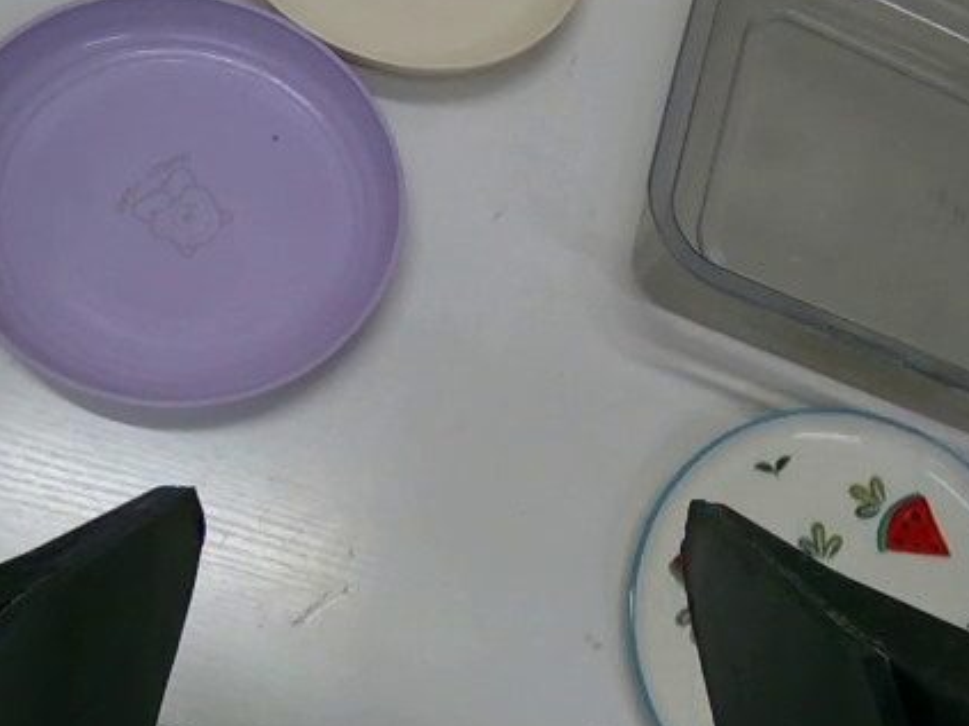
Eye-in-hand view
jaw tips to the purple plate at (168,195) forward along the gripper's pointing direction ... 10.0 in.
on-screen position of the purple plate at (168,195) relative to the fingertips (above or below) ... Above.
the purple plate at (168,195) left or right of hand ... Left.
